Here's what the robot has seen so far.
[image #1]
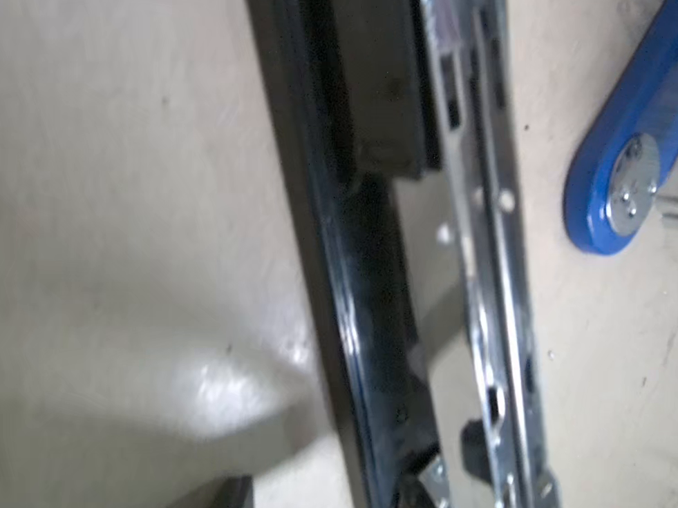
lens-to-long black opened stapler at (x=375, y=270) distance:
9.3 centimetres
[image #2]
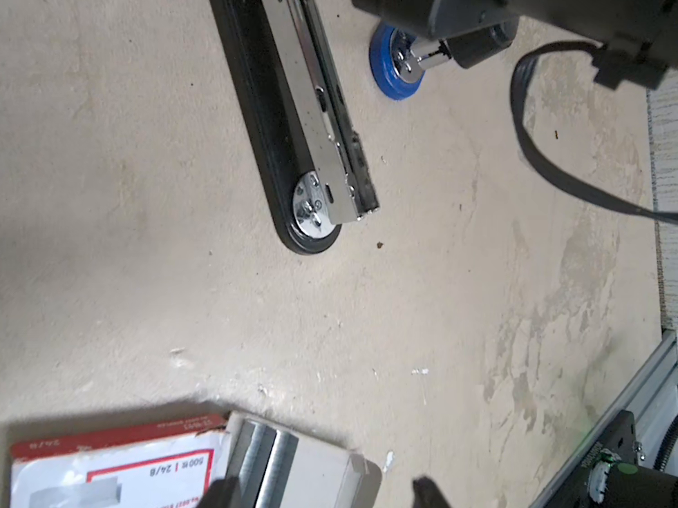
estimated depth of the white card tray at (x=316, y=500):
22.1 centimetres
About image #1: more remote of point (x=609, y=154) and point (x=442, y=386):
point (x=609, y=154)
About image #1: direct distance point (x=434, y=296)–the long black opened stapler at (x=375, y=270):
1.6 centimetres
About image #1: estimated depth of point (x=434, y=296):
8.1 centimetres
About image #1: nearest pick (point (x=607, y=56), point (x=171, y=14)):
point (x=171, y=14)
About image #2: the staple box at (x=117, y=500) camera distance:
15.0 centimetres
